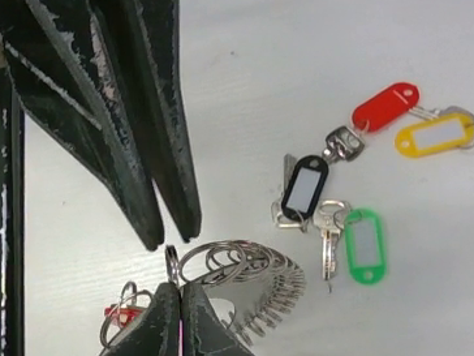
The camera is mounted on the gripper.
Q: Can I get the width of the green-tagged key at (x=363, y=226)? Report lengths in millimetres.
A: 23mm.
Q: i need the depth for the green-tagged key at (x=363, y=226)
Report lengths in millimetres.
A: 321mm.
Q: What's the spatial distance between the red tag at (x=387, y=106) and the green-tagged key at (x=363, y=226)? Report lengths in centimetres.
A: 8.6cm.
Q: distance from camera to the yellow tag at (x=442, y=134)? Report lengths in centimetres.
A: 32.6cm.
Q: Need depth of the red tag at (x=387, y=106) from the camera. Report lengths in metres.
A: 0.339m.
